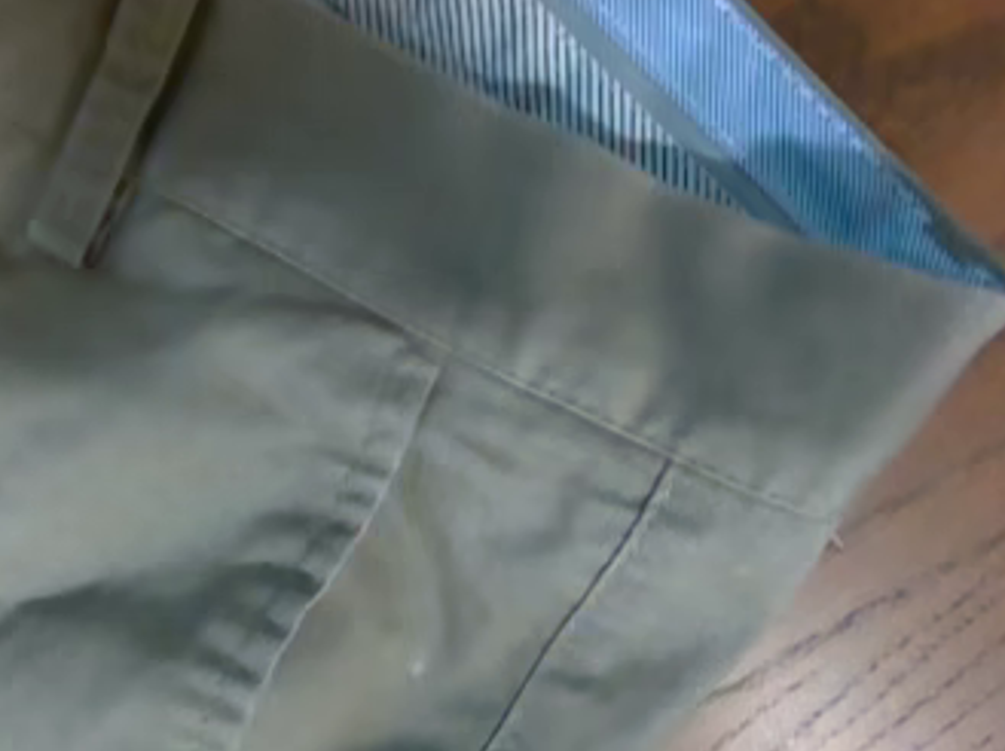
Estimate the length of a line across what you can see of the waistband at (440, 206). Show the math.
Physical size ≈ 13.3 cm
Edges: (168, 91), (925, 411)
Apparent size = √((925 − 168)² + (411 − 91)²) = 822 px
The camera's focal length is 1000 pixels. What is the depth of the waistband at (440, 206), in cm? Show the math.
Distance from the camera = focal length × physical size / apparent size = 1000 × 13.3 / 822 = 16.2 cm
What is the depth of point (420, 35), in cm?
15.4
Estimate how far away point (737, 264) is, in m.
0.16
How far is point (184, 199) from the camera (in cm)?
16.3
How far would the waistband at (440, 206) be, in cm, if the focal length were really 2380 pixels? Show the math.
Distance from the camera = focal length × physical size / apparent size = 2380 × 13.3 / 822 = 38.5 cm
